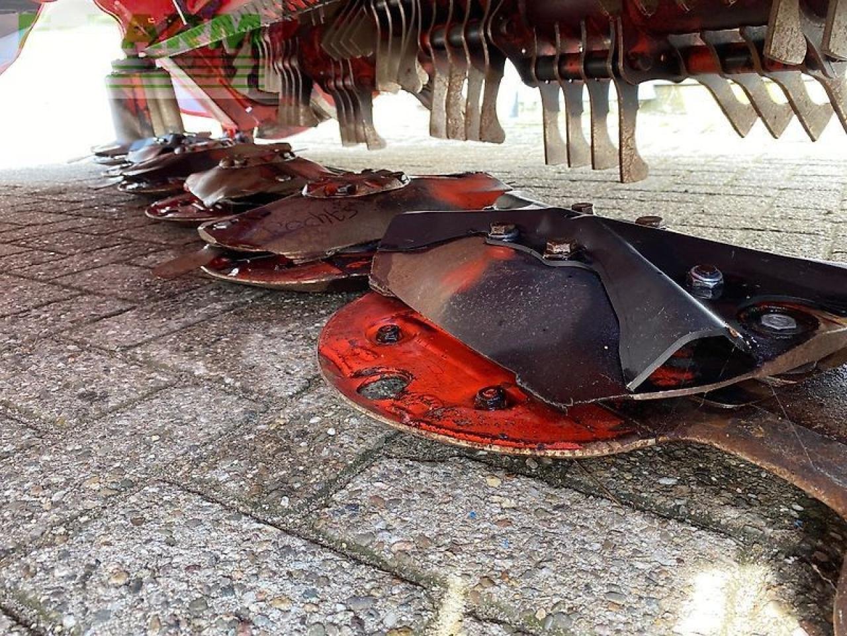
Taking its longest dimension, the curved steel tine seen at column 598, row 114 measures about 0.6 feet.
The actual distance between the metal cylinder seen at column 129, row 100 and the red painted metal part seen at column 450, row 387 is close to 6.7 feet.
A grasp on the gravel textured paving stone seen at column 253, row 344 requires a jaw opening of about 0.3 feet.
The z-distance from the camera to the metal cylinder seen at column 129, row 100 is 9.3 feet.
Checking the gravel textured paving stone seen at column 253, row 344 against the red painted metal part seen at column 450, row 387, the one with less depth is the red painted metal part.
